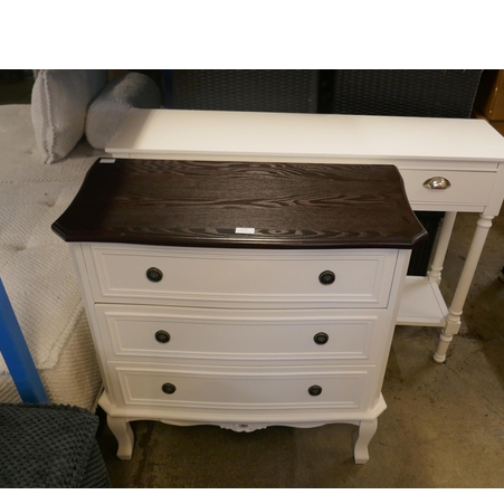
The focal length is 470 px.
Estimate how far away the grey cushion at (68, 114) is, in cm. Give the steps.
Endpoints: (51, 69), (51, 163)
Actual span ≈ 36.3 cm
Apparent span = 163 − 69 = 94 px
Depth = focal length × actual span ÷ apparent span = 470 × 36.3 ÷ 94 = 181.5 cm
